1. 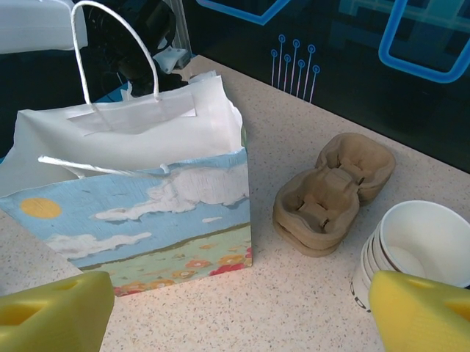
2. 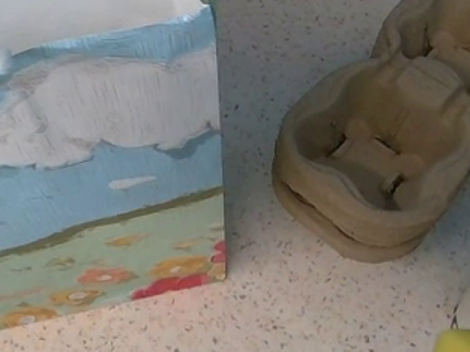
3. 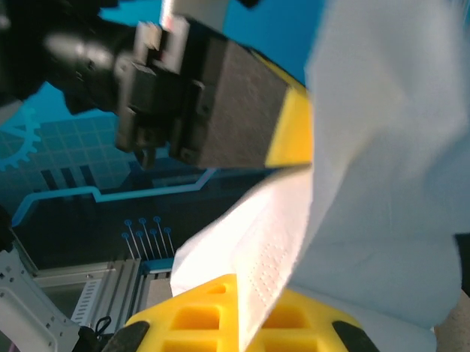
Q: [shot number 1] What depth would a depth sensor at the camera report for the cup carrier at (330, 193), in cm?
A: The cup carrier at (330, 193) sits 42.5cm from the camera.
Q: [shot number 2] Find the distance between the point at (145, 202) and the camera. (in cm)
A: The depth at the point at (145, 202) is 28.2cm.
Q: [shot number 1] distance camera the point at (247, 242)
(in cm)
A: The distance between the lens and the point at (247, 242) is 37.3cm.
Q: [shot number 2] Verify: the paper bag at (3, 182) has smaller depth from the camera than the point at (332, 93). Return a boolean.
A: True
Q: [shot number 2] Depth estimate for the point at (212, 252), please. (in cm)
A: The point at (212, 252) sits 36.6cm from the camera.
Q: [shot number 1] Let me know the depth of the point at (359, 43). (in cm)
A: The point at (359, 43) sits 51.2cm from the camera.
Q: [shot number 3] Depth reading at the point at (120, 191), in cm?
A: In camera coordinates, the point at (120, 191) has a depth of 69.0cm.
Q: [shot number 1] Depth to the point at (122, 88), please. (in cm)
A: From where the picture was taken, the point at (122, 88) is about 77.6cm away.
